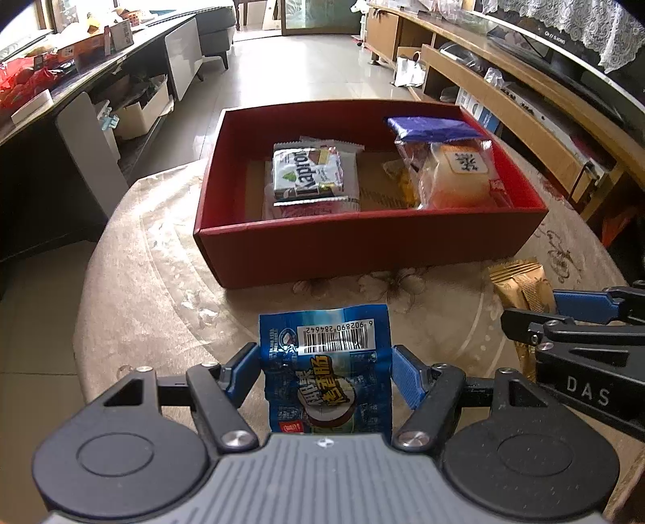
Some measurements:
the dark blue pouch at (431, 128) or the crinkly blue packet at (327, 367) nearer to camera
crinkly blue packet
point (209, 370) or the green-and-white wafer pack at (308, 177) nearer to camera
point (209, 370)
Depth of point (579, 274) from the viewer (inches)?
9.9
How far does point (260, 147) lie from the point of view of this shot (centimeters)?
30.8
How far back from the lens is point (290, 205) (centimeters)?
22.4
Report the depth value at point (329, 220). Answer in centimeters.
18.4
